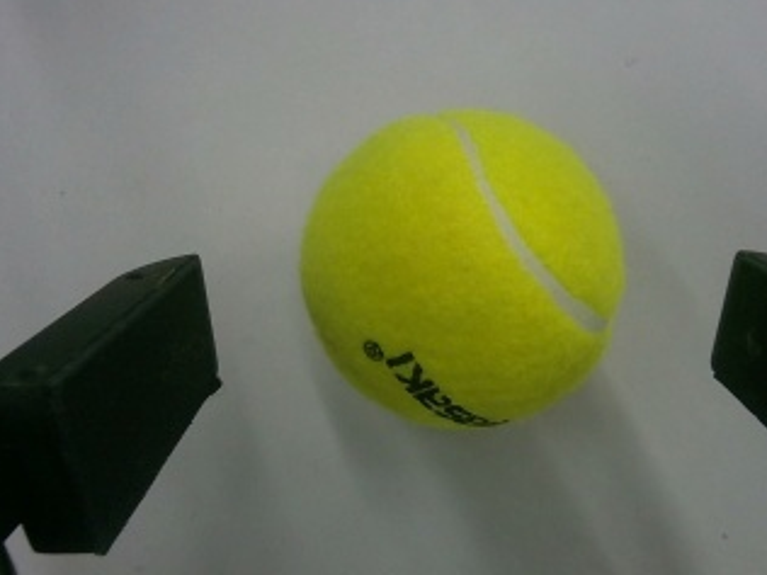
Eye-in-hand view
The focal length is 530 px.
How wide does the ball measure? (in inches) about 2.3 in
